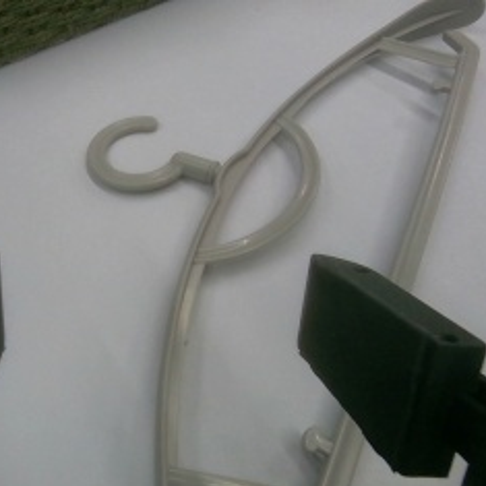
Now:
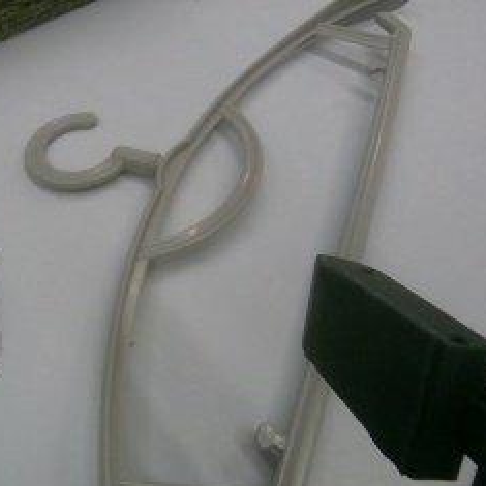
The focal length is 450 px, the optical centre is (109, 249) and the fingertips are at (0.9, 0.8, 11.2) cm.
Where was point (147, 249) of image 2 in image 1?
[204, 254]
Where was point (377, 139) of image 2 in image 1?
[437, 160]
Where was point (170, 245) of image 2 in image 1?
[225, 251]
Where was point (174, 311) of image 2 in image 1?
[228, 314]
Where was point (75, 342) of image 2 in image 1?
[131, 337]
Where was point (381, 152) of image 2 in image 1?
[441, 173]
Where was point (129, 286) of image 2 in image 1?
[185, 288]
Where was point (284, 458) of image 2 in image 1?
[329, 461]
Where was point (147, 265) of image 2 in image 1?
[203, 269]
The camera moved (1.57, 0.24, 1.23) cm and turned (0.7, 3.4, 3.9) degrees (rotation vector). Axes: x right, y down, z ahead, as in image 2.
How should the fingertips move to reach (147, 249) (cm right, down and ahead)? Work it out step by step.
In image 1: (204, 254)
Lens distortion: small
Without the rotation = (204, 254) rotated by (-0.7, -3.4, -3.9) degrees = (177, 254)
Parallax in x = 177 − 147 = 30 px
Pixels from centre = 177 − 109 = 68 px
Depth = (focal length × move right − pixels from centre × move ahead) / parallax = (450 × 1.57 − 68 × 1.23) / 30 = (706.5 − 83.64) / 30 = 622.86 / 30 = 20.8 cm
Right of the camera = (x − centre x) × depth / focal length = (147 − 109) × 20.8 / 450 = 1.8 cm
Down from the camera = (y − centre y) × depth / focal length = (249 − 249) × 20.8 / 450 = 0.0 cm
Offset = (right, down, depth) − fingertips = (1.8, 0.0, 20.8) − (0.9, 0.8, 11.2) = (0.9, -0.8, 9.6) cm
Would closing now pinch that exact spot? no
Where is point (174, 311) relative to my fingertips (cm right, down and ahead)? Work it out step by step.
In image 1: (228, 314)
Lens distortion: small
Without the rotation = (228, 314) rotated by (-0.7, -3.4, -3.9) degrees = (204, 311)
Parallax in x = 204 − 174 = 30 px
Pixels from centre = 204 − 109 = 95 px
Depth = (focal length × move right − pixels from centre × move ahead) / parallax = (450 × 1.57 − 95 × 1.23) / 30 = (706.5 − 116.85) / 30 = 589.65 / 30 = 19.7 cm
Right of the camera = (x − centre x) × depth / focal length = (174 − 109) × 19.7 / 450 = 2.8 cm
Down from the camera = (y − centre y) × depth / focal length = (311 − 249) × 19.7 / 450 = 2.7 cm
Offset = (right, down, depth) − fingertips = (2.8, 2.7, 19.7) − (0.9, 0.8, 11.2) = (1.9, 1.9, 8.5) cm
Would closing now pinch that exact spot? no
